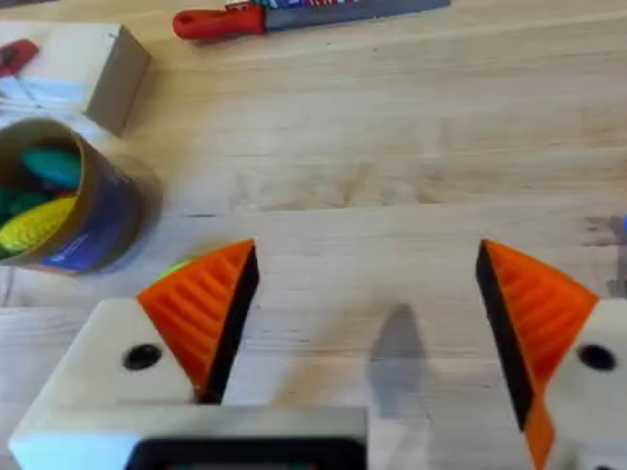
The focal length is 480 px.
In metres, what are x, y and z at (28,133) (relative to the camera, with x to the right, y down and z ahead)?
(-0.267, -0.096, 0.474)

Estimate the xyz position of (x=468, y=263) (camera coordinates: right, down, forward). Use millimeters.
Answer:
(134, 24, 404)

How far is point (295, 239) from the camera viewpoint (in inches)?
17.97

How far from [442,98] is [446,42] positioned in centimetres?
6.7

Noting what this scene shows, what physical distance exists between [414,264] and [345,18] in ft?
0.94

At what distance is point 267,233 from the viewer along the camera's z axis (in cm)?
46.7

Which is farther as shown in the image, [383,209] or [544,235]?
[383,209]

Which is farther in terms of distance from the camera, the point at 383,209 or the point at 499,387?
the point at 383,209

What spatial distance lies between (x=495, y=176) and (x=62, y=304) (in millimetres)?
443

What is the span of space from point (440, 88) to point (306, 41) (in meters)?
0.16

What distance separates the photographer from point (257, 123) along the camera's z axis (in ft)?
1.68

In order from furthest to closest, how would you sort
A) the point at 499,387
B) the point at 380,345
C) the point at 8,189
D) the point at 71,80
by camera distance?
1. the point at 71,80
2. the point at 8,189
3. the point at 380,345
4. the point at 499,387

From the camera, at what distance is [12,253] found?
41.5 centimetres

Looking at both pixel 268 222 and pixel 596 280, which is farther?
pixel 268 222

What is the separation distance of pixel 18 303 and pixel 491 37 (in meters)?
0.55

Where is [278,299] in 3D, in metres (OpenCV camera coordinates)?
(-0.031, 0.059, 0.443)

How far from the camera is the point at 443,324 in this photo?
0.39m

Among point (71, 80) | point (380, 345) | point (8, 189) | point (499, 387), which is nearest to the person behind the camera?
point (499, 387)

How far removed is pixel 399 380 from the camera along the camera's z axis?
0.39 m

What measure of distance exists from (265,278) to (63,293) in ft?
0.71

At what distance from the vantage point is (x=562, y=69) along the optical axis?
0.43 meters

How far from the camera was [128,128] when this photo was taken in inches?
21.96

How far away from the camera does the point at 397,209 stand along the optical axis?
43.7cm
